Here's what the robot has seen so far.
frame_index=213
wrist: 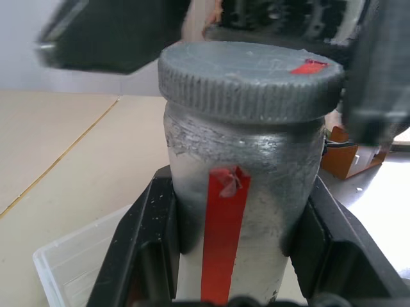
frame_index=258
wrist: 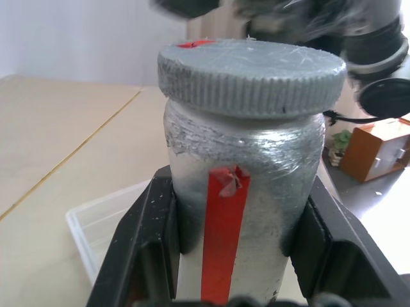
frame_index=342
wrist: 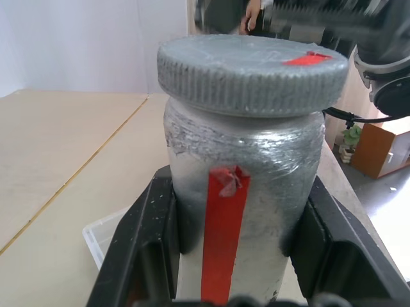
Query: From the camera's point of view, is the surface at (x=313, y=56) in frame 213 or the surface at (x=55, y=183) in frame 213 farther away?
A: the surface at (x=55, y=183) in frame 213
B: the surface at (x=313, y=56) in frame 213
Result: A
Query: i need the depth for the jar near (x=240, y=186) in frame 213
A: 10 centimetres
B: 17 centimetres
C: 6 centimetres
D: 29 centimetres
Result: C
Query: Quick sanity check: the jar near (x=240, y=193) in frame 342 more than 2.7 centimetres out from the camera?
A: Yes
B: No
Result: A
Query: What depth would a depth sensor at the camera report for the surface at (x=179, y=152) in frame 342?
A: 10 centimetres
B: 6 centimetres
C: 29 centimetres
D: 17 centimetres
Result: B
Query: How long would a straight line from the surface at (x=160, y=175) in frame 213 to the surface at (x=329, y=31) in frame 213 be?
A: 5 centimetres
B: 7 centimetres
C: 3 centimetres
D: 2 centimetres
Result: B
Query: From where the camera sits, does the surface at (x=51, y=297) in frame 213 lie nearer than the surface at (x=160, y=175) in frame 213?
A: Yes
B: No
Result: B
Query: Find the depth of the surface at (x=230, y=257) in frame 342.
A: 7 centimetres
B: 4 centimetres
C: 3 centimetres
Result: A
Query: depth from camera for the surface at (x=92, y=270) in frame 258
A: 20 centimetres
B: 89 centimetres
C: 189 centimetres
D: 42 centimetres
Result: A
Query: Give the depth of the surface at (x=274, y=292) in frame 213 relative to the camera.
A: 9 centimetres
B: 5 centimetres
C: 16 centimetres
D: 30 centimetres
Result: A
